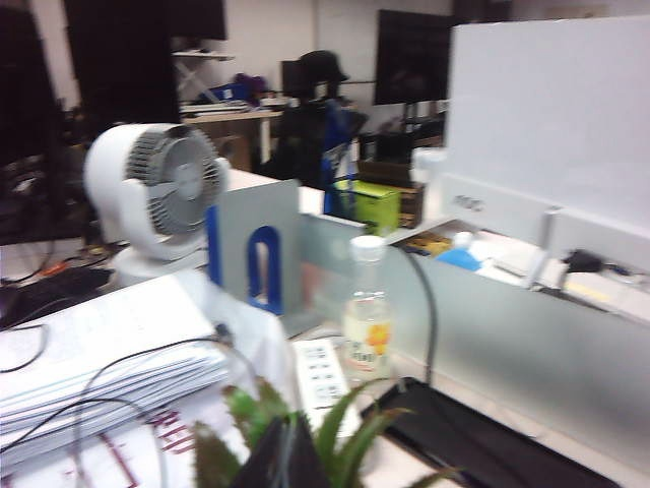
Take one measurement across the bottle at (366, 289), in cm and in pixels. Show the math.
True size ≈ 18.3 cm
Edge pixels: (366, 236), (366, 380)
Size in the image = 380 - 236 = 144 px
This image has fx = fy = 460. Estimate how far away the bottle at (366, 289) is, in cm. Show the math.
Depth = focal length × true size / size in the image = 460 × 18.3 / 144 = 58.5 cm
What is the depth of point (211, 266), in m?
0.688
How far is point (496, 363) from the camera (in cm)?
58.0
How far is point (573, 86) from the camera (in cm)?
59.5
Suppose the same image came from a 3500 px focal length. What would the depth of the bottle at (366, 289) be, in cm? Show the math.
Depth = focal length × true size / size in the image = 3500 × 18.3 / 144 = 444.8 cm
